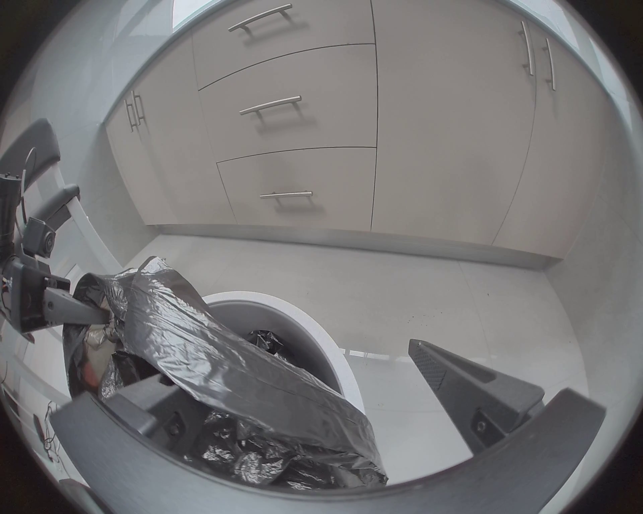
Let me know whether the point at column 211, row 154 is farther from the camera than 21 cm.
Yes
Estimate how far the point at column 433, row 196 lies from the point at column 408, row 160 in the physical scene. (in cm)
11.0 cm
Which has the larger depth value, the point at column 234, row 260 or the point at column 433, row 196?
The point at column 234, row 260
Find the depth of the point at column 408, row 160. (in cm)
33.0 cm
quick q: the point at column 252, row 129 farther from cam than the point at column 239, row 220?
No
